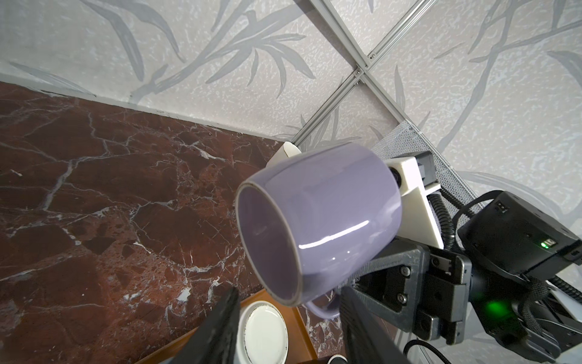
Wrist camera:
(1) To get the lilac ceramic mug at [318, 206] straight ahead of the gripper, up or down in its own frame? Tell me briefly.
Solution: Shift up.
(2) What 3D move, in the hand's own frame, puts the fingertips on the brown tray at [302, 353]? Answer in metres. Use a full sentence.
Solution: It's 0.025 metres to the right, 0.344 metres down and 0.141 metres forward in the gripper's frame.
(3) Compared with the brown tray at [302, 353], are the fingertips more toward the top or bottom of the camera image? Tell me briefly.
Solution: The fingertips are closer to the top edge than the brown tray at [302, 353].
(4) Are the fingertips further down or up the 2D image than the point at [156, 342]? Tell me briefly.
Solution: In the 2D image, the fingertips appear further up.
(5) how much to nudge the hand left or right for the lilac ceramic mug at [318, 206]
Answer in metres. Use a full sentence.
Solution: The lateral offset of the lilac ceramic mug at [318, 206] from the gripper fingertips is 0.016 metres to the right.
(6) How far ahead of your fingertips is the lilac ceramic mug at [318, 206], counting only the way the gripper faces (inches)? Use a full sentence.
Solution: The along-axis distance from the fingertips to the lilac ceramic mug at [318, 206] works out to 1.1 inches.
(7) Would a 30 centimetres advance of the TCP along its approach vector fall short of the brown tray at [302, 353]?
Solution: no
